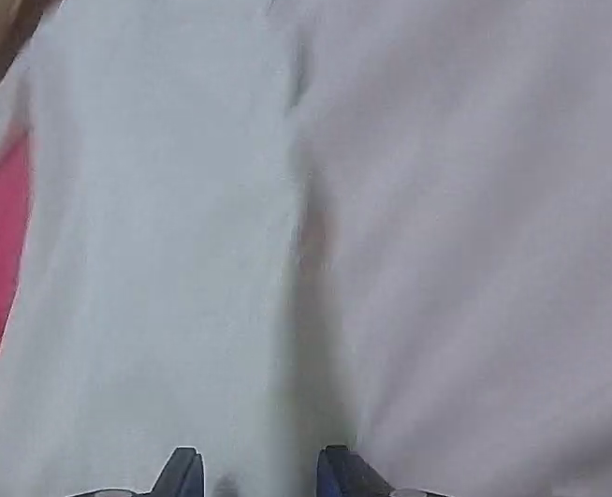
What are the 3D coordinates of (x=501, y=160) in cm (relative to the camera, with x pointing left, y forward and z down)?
(-4.4, 15.2, -2.0)

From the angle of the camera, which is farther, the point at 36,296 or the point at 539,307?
the point at 36,296

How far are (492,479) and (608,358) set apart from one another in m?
0.03

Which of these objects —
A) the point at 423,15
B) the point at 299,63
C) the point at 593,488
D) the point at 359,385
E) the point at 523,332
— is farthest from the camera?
the point at 299,63

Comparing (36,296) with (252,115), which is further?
(36,296)

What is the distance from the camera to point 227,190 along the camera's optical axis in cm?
23.1

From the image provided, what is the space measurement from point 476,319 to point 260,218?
0.09m

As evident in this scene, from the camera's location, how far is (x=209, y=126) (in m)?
0.26

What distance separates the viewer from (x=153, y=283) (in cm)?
24.0

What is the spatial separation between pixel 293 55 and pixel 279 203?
0.194 feet

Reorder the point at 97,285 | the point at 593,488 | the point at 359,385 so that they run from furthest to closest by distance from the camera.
1. the point at 97,285
2. the point at 359,385
3. the point at 593,488

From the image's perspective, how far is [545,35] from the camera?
0.15 m

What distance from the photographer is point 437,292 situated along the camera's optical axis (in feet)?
0.50

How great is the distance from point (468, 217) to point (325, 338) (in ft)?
0.15

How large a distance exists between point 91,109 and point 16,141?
15.1cm

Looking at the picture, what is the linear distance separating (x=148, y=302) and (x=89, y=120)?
15.2 cm

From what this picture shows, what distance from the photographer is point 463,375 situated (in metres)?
0.14

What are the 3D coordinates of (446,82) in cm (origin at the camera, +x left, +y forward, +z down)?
(-3.6, 17.5, -4.3)

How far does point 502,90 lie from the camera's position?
159 millimetres

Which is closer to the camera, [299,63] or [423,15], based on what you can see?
[423,15]

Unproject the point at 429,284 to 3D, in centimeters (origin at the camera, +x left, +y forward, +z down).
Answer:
(-2.8, 15.5, 0.8)

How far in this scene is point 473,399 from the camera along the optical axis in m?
0.14

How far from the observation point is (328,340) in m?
0.17
